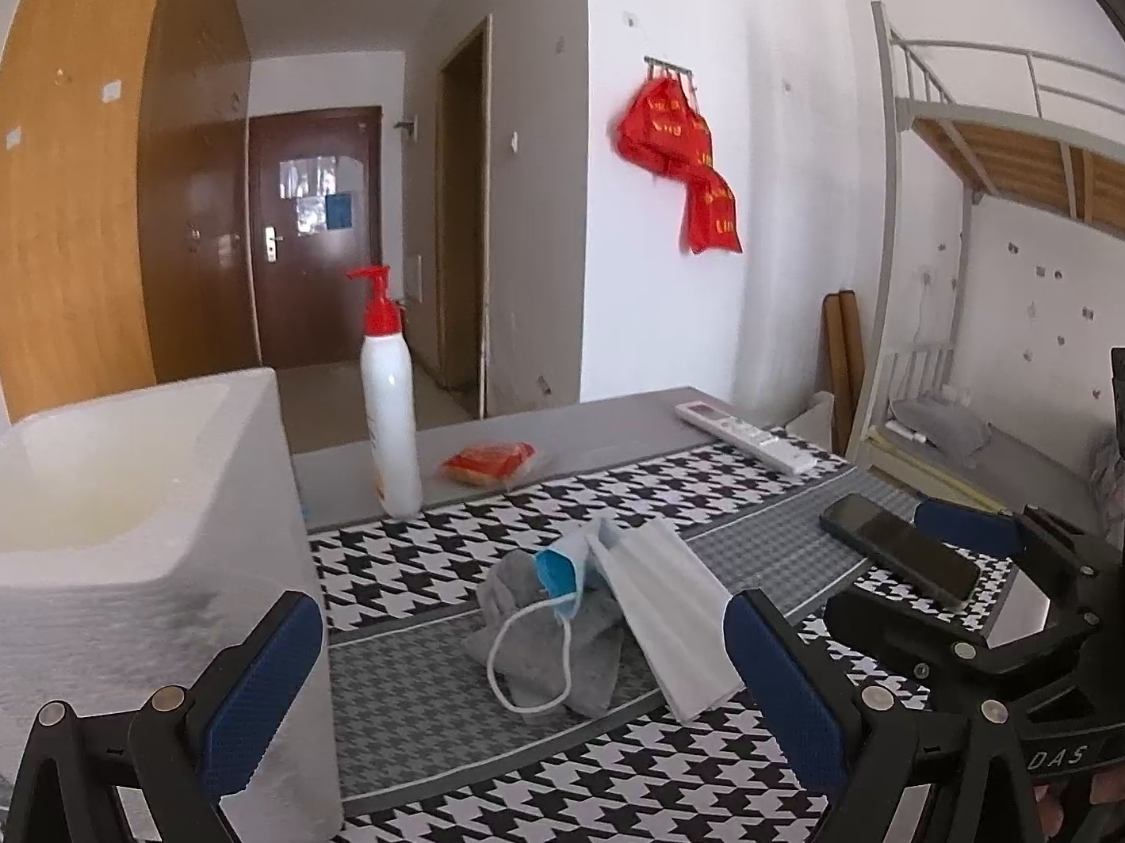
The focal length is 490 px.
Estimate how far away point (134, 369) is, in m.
1.024
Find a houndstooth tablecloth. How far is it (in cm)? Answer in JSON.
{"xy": [598, 836], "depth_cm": 16.2}
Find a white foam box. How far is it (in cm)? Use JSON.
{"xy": [106, 551], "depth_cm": 8.5}
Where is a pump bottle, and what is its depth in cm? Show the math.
Location: (392, 424)
Edge pixels: (363, 395), (413, 388)
Apparent size = sqrt((413 - 363)**2 + (395 - 388)**2) = 50 px
Actual size ~ 3.8 cm
Depth = focal length * actual size / apparent size = 490 * 3.8 / 50 = 37.2 cm
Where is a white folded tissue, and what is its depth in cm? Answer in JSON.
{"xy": [669, 614], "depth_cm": 26.0}
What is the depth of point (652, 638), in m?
0.242
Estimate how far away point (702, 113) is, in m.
1.287
